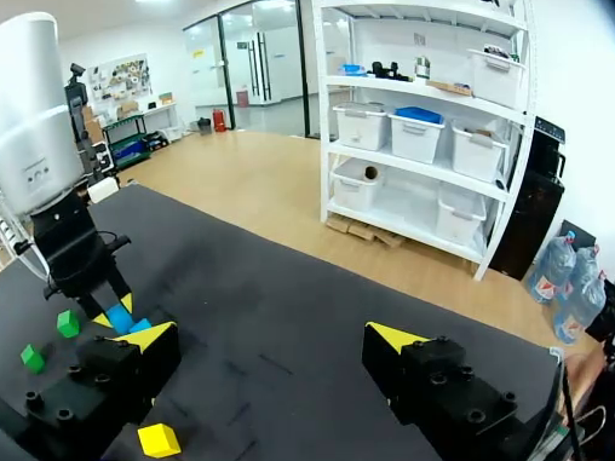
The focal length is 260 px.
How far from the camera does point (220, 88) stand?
11.568 ft

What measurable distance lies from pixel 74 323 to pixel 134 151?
3.54 metres

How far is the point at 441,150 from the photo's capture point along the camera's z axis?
4.425 feet

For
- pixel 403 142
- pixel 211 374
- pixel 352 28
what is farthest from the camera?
pixel 352 28

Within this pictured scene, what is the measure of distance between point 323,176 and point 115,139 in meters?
3.23

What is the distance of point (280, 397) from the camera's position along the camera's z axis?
0.23 metres

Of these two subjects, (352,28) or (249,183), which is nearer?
(352,28)

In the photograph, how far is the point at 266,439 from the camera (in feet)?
0.62

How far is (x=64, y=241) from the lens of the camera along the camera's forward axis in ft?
0.54

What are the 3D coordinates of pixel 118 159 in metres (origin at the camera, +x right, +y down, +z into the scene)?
(-2.499, -0.993, 2.643)

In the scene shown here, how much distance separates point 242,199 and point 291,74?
207.8cm

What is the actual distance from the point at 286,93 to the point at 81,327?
3556mm

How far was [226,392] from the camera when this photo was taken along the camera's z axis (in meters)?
0.23

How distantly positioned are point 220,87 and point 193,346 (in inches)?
167.61

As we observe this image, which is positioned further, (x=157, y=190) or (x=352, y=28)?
(x=157, y=190)

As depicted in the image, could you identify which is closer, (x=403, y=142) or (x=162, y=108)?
(x=403, y=142)

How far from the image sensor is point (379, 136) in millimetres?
1267

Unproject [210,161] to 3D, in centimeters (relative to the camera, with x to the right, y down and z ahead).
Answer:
(-112.5, -82.0, 277.2)

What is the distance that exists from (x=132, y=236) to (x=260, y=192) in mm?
1695

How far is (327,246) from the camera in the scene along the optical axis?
5.125ft

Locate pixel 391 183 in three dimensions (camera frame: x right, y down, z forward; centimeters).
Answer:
(62.2, -34.6, 179.4)

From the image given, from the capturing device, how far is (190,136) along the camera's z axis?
12.638 feet

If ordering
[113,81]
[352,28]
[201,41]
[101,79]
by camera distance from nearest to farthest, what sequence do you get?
[352,28] < [101,79] < [113,81] < [201,41]
